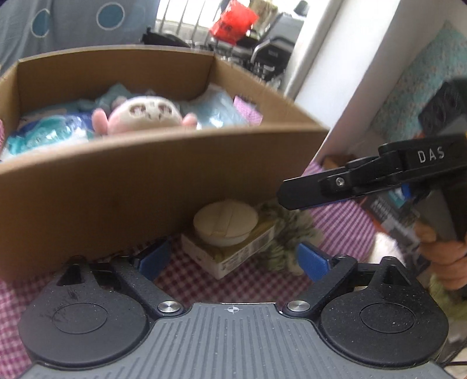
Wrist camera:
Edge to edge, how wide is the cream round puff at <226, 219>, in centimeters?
Around 5 cm
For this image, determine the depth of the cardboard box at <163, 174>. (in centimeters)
Around 13 cm
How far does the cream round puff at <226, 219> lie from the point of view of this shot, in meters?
Around 0.15 m
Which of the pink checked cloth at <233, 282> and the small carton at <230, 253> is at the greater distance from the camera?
The pink checked cloth
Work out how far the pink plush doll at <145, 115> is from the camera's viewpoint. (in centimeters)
Around 19 cm
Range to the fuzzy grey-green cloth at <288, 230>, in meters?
Around 0.22 m
